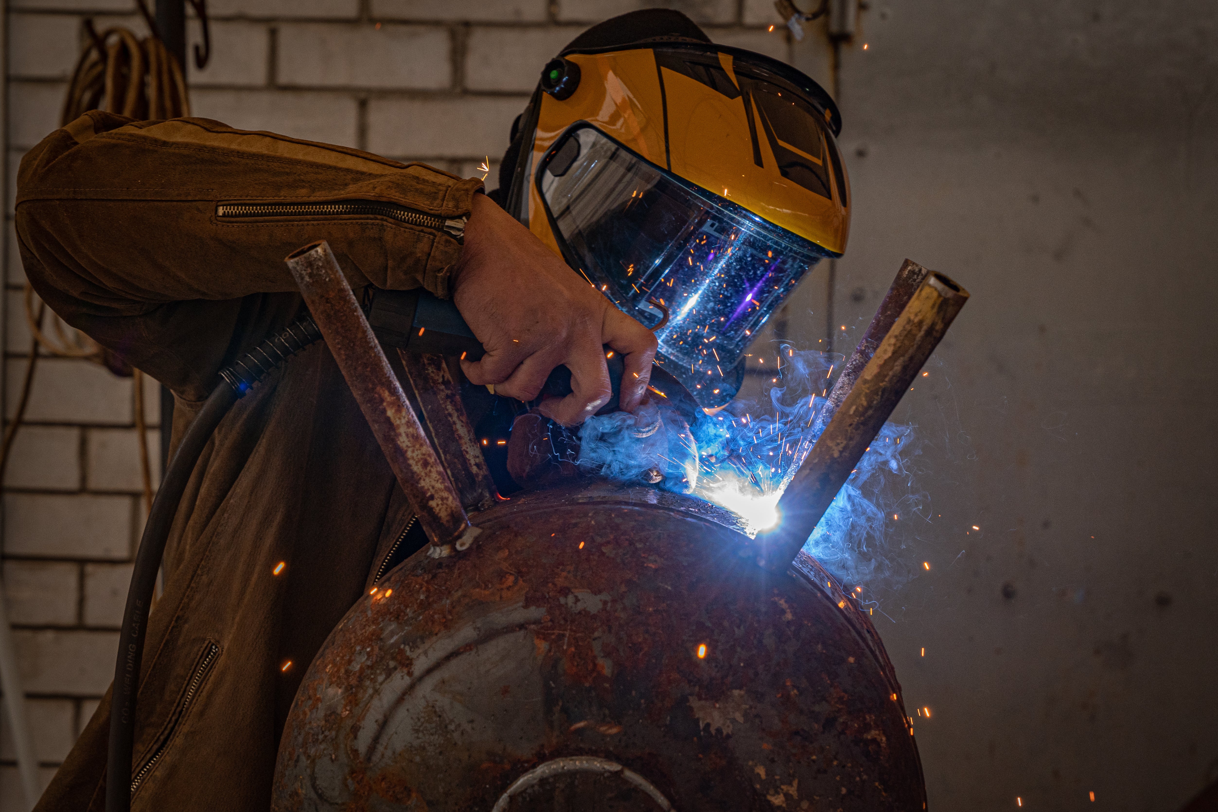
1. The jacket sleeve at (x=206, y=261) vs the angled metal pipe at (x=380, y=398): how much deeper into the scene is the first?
12.1 centimeters.
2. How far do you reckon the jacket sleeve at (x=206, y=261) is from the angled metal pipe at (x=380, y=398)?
26.0 centimeters.
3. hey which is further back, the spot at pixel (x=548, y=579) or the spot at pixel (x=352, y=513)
The spot at pixel (x=352, y=513).
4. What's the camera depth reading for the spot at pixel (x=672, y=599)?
60.7 centimeters.
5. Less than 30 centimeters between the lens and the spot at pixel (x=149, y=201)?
No.
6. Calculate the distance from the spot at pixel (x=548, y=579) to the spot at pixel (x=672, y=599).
9.7 centimeters.
